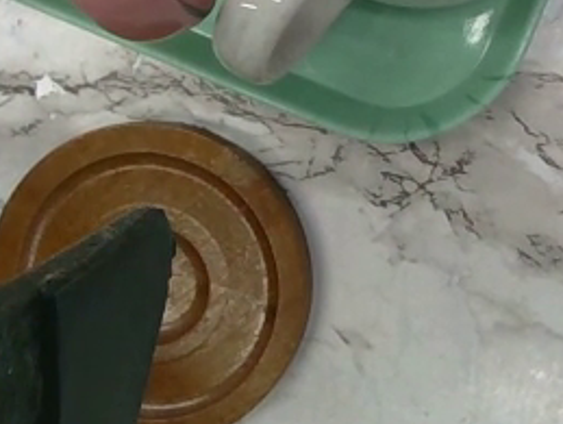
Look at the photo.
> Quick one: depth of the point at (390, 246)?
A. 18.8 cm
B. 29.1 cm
B
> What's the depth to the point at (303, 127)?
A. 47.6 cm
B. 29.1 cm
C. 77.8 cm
B
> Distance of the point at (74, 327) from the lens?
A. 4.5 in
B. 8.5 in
A
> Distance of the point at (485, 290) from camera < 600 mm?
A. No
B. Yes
B
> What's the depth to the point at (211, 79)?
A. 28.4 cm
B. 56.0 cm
A
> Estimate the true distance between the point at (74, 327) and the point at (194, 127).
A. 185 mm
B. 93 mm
A
